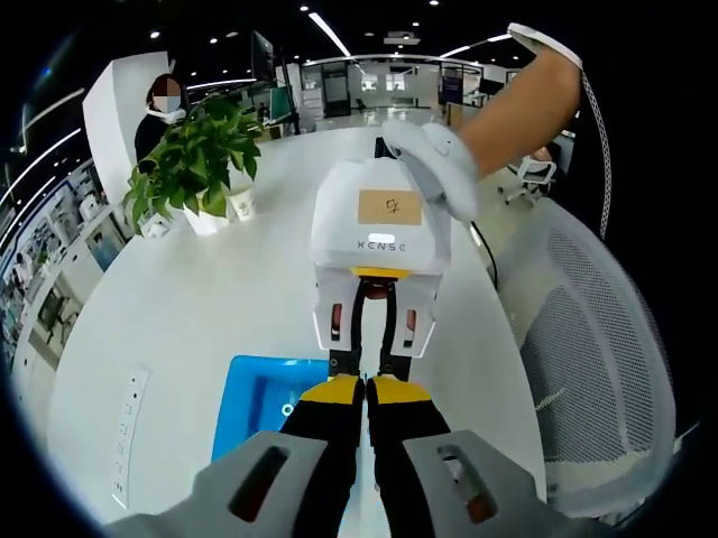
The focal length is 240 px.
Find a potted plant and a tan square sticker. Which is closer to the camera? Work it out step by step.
Potted plant: at (183, 174), depth: about 37.7 cm
Tan square sticker: at (379, 206), depth: about 9.4 cm
Compare the depths: 9.4 < 37.7
Closer to the camera: tan square sticker
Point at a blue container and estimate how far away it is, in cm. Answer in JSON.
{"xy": [265, 387], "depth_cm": 24.8}
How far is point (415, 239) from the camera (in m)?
0.09
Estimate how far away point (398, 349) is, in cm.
15.6
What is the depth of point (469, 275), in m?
0.36
